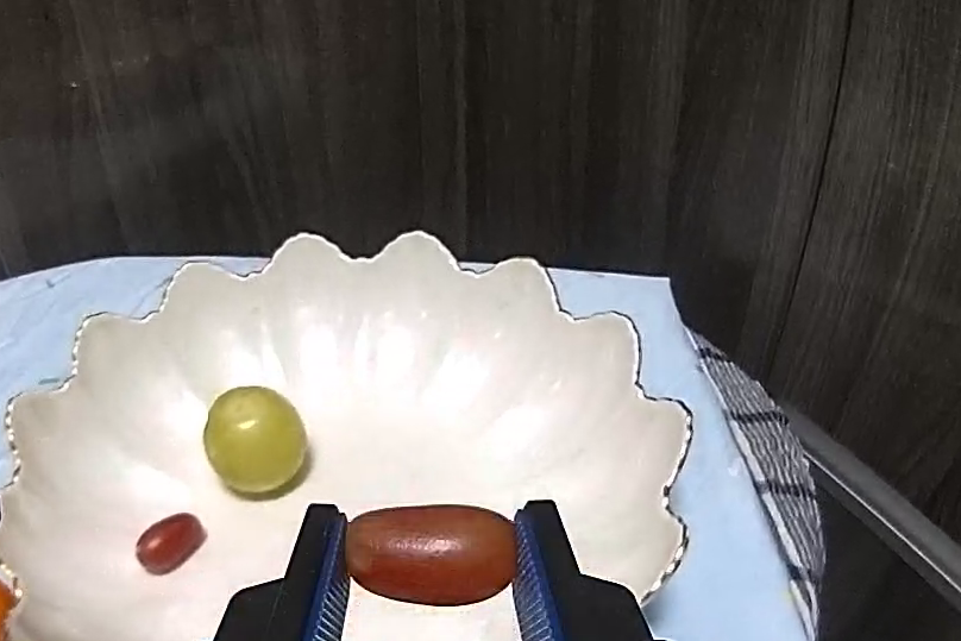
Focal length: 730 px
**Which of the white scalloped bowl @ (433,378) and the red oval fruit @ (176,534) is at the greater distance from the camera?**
white scalloped bowl

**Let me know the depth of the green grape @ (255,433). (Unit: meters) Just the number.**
0.310

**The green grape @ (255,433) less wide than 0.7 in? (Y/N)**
N

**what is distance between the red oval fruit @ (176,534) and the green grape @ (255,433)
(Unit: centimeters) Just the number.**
5.6

